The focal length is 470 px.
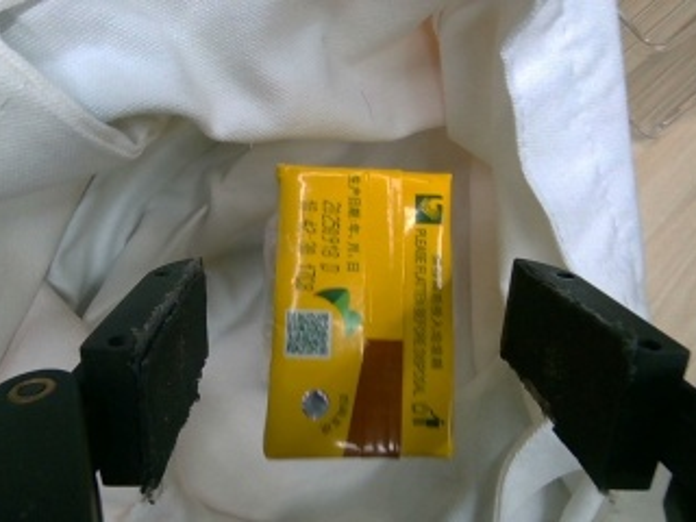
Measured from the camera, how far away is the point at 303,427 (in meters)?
0.097

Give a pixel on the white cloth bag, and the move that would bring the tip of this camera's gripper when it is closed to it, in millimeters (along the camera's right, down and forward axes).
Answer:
[16,164], offset (-76, -29, -14)

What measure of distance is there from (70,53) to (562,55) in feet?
0.390

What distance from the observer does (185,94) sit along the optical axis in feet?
0.383

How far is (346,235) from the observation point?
4.03 inches

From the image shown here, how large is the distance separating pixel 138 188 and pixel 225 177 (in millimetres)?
36

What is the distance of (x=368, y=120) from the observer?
6.16 inches

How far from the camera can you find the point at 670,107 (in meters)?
0.247

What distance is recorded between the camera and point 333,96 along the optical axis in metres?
0.143

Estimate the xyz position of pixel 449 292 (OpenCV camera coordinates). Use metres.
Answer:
(0.022, 0.007, 0.105)

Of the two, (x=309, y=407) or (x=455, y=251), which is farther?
(x=455, y=251)

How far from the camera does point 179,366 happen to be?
0.080 m

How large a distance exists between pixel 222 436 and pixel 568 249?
14.9 centimetres

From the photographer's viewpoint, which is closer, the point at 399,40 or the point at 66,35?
the point at 66,35

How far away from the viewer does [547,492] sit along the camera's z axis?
17.8 centimetres

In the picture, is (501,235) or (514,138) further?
(501,235)

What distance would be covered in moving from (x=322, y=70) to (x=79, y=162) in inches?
2.83

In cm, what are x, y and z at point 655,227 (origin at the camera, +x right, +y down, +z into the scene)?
(14.7, -1.6, 23.6)

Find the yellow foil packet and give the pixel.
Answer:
[359,309]
